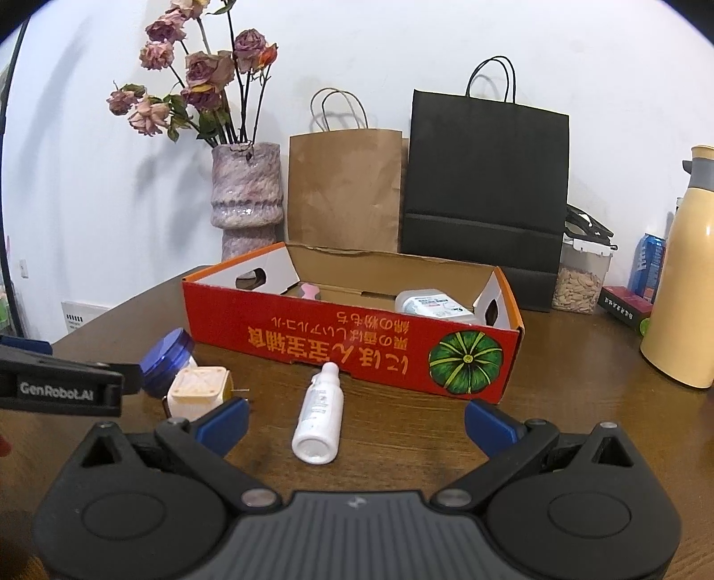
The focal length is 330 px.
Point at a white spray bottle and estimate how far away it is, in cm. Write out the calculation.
Position in the image: (319, 414)
Endpoints: (301, 409), (342, 417)
Apparent span = √((342 − 301)² + (417 − 409)²) = 42 px
True span ≈ 2.7 cm
Depth = focal length × true span / apparent span = 330 × 2.7 / 42 = 21.2 cm
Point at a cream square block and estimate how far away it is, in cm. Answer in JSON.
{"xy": [198, 388], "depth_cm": 20.6}
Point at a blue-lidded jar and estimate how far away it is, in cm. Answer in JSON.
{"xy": [165, 357], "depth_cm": 22.3}
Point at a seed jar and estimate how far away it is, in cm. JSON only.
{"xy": [580, 277], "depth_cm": 44.7}
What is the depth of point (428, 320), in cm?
24.1
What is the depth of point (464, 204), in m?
0.441
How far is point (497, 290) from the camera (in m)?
0.355
